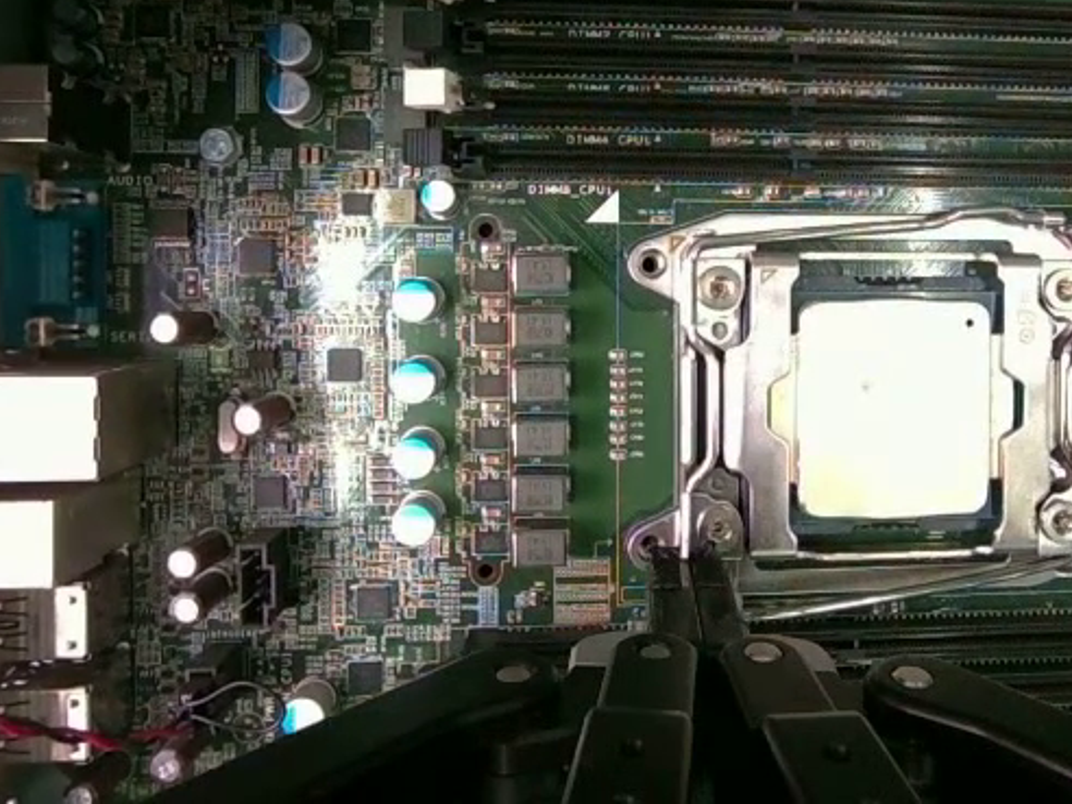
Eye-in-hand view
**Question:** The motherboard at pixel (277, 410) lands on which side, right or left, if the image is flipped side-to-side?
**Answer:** Right.

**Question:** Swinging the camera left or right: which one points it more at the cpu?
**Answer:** Right.

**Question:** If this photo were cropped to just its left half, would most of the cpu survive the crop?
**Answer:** No.

